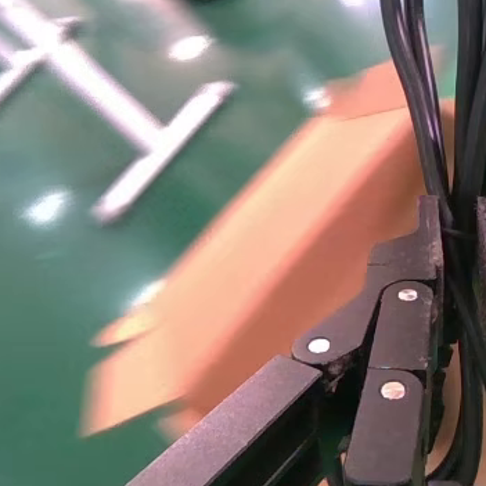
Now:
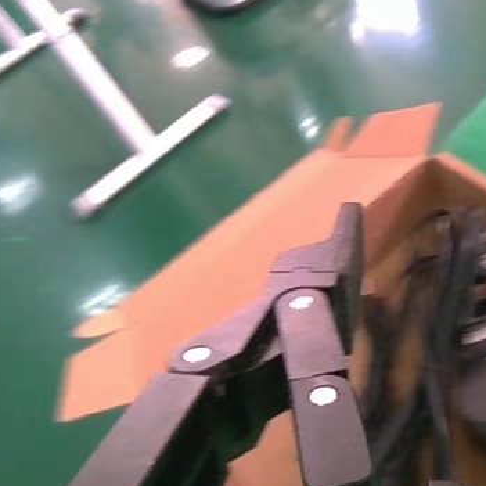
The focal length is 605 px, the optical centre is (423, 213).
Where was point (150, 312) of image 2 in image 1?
[176, 306]
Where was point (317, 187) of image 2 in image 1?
[330, 154]
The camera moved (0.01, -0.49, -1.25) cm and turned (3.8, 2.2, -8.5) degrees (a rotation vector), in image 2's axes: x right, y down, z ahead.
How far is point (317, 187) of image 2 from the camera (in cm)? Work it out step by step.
Same point in image 1: (330, 154)
Lens distortion: small
Without the rotation = (330, 154) rotated by (-3.8, -2.2, 8.5) degrees = (313, 179)
Shift in y = 179 - 187 = -8 px, too small to triangulate
Estimated depth: about 43.5 cm
